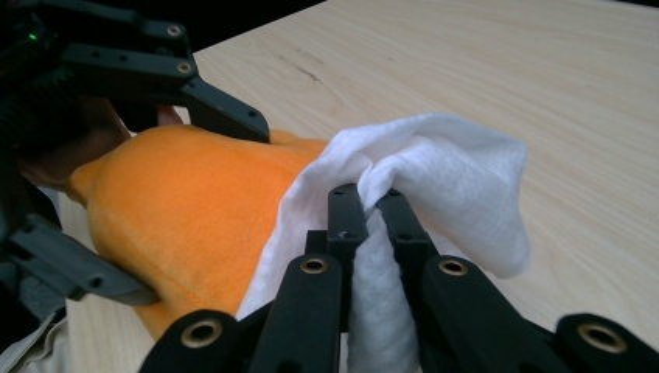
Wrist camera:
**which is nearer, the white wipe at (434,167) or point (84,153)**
The white wipe at (434,167)

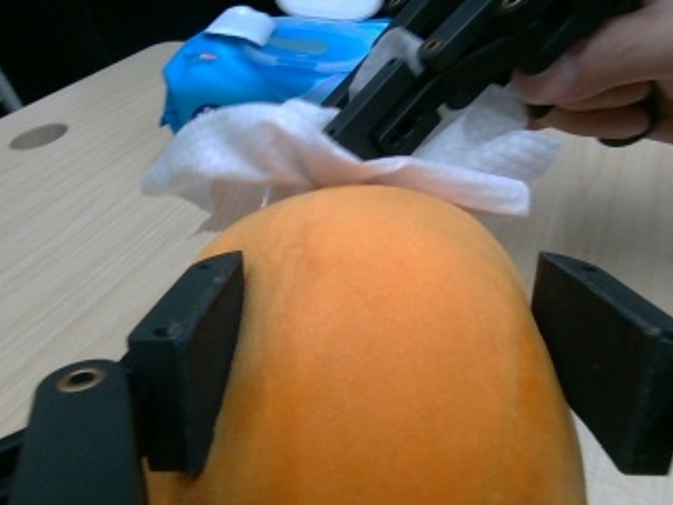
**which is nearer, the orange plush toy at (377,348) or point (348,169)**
The orange plush toy at (377,348)

